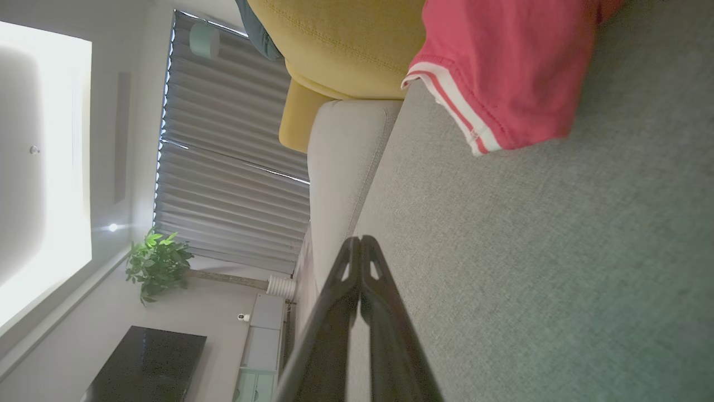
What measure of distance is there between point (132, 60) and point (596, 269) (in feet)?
13.448

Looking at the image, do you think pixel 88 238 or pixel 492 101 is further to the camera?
pixel 88 238

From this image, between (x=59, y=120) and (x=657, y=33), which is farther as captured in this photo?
(x=59, y=120)

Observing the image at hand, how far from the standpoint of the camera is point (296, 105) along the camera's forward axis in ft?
8.393

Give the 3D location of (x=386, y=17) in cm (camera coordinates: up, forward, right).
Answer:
(33.4, 43.9, 4.8)

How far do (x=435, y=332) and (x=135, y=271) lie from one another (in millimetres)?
3941

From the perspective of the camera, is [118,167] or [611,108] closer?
[611,108]

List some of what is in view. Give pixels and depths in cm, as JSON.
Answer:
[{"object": "garment", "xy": [503, 67], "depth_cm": 12.3}]

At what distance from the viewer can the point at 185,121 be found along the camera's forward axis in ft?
10.822

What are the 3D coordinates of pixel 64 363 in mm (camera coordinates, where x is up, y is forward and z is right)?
(-1193, 2209, -2504)

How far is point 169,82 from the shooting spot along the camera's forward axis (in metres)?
3.110

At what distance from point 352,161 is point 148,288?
3497mm

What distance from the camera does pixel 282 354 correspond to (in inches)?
106.17

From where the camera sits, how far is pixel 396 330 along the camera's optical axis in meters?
0.063

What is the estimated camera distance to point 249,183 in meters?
3.735

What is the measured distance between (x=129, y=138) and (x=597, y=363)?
4.323 metres

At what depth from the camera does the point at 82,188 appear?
2641 millimetres

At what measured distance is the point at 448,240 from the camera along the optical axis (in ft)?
0.638
